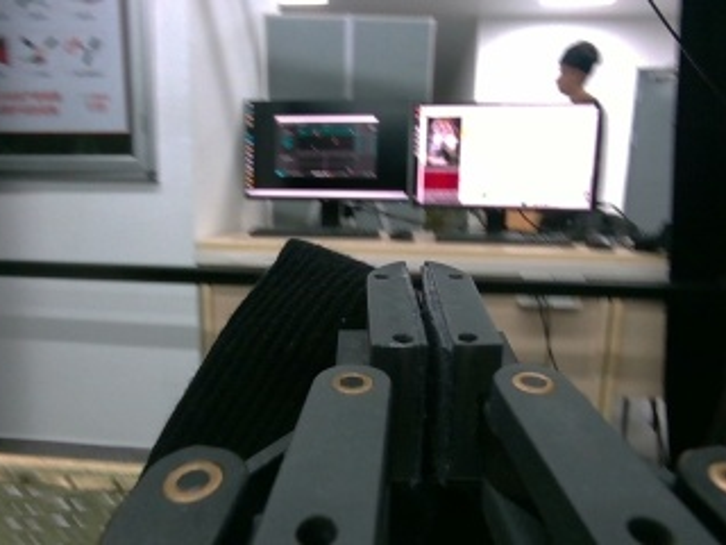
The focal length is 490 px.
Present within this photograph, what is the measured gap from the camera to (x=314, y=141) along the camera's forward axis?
1.75 m

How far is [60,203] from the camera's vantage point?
144.6cm

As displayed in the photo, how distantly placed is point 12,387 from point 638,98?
3.99 meters

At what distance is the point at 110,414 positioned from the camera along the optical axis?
1570 mm

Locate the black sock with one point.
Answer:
[266, 341]

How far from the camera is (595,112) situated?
1503 millimetres

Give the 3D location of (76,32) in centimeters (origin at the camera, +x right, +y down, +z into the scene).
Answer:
(-77.9, -65.0, 134.4)

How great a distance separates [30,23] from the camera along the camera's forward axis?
53.14 inches

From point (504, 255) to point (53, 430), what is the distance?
1513 mm

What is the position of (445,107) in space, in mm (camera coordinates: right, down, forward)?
(274, -543, 1621)

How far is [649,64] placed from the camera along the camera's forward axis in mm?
3520

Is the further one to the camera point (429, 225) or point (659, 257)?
point (429, 225)

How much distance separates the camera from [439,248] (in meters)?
1.43

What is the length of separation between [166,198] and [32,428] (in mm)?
893

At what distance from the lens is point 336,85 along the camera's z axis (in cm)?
193.5

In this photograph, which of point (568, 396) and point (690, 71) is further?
point (690, 71)

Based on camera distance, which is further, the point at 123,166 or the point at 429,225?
the point at 429,225

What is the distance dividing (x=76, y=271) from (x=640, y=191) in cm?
367.9
